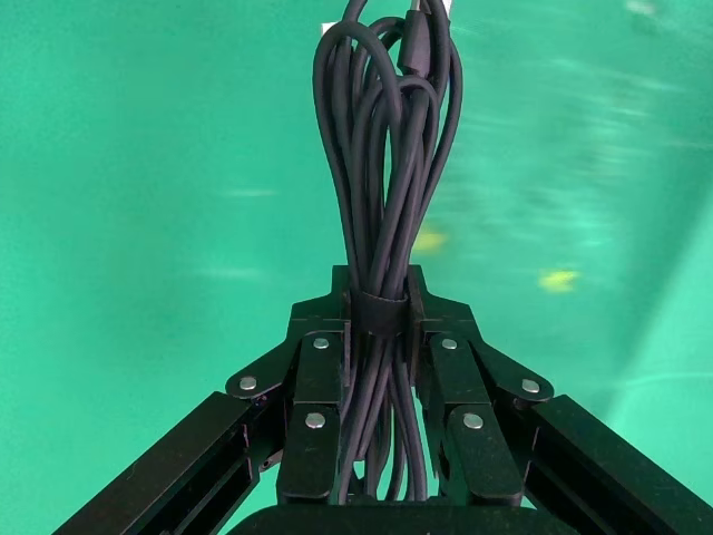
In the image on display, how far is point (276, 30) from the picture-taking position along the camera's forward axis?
20.2 centimetres

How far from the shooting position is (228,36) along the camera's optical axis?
0.204 m

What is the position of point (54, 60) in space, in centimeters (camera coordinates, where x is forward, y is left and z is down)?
(21.3, 13.4, -9.2)

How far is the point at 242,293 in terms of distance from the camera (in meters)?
0.233

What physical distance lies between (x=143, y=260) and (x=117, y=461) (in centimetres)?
11.8

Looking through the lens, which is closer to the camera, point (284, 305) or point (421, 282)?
point (421, 282)

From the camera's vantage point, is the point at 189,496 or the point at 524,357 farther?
the point at 524,357

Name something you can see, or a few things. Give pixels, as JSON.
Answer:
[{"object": "data cable", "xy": [383, 167]}]

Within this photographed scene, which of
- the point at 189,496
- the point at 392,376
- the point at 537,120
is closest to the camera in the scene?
the point at 189,496

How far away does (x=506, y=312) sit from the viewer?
224 millimetres

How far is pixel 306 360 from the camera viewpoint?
114mm

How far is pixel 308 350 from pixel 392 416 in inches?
2.16

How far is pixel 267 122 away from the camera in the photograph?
21.2 cm

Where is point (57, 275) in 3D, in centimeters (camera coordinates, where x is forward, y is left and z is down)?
(23.9, 14.9, 0.4)

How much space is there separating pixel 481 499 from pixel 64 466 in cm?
27.5

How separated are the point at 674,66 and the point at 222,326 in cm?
22.5

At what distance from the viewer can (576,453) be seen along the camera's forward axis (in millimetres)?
90

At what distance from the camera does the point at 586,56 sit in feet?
0.635
